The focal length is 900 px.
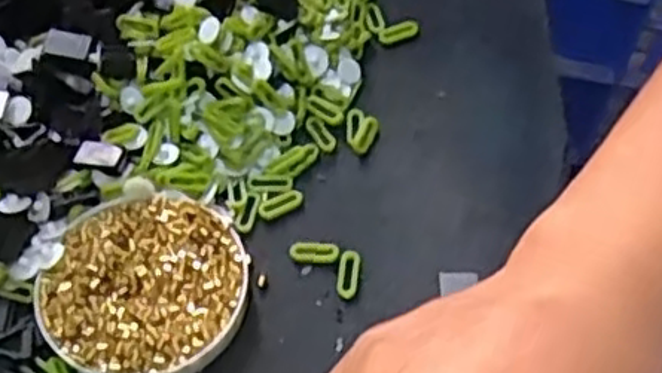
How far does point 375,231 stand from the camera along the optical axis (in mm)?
355

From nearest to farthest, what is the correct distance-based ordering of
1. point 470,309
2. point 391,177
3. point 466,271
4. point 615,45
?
point 470,309 < point 466,271 < point 391,177 < point 615,45

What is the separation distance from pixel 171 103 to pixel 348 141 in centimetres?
7.5

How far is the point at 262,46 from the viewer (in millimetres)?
382

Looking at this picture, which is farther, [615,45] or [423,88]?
[615,45]

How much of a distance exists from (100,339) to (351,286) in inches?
3.69

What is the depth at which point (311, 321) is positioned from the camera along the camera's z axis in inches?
13.05

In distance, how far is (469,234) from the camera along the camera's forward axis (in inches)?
13.82

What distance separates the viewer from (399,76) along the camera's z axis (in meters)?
0.41

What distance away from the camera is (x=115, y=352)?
1.020 ft

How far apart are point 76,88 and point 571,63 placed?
10.96 inches

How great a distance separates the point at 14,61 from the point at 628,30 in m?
0.31

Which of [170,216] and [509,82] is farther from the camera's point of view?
[509,82]

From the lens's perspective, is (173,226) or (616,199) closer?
(616,199)

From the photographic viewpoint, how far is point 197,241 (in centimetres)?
33.7

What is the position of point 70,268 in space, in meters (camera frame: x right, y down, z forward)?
(-0.096, 0.030, 0.329)

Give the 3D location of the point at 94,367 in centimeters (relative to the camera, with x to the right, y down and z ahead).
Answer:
(-8.2, 6.3, 31.0)

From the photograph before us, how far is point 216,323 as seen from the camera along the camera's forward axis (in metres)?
0.32

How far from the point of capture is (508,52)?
41.0 cm

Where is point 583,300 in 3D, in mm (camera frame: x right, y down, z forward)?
(65, 29, 231)

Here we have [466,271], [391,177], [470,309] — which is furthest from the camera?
[391,177]

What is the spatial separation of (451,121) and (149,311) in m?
0.15

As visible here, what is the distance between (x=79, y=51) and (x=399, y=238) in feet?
0.50
